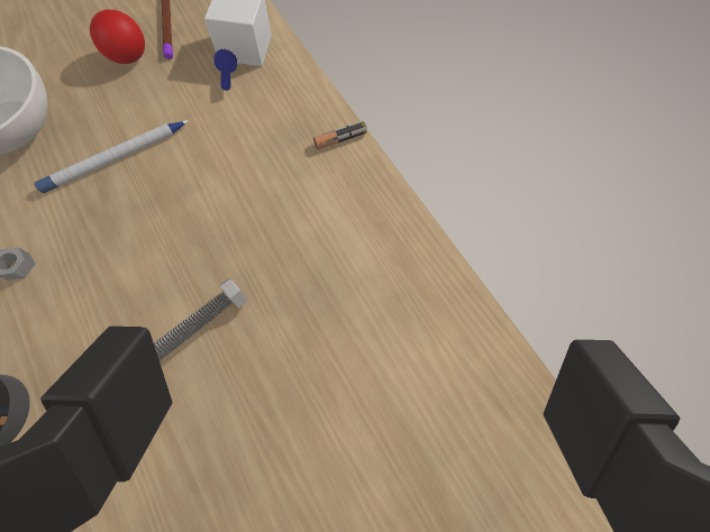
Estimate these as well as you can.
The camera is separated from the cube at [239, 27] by 302 millimeters.
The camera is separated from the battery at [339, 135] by 300 millimeters.
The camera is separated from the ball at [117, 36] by 300 millimeters.
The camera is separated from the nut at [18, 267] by 251 millimeters.
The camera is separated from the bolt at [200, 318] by 240 millimeters.
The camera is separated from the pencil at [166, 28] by 339 millimeters.
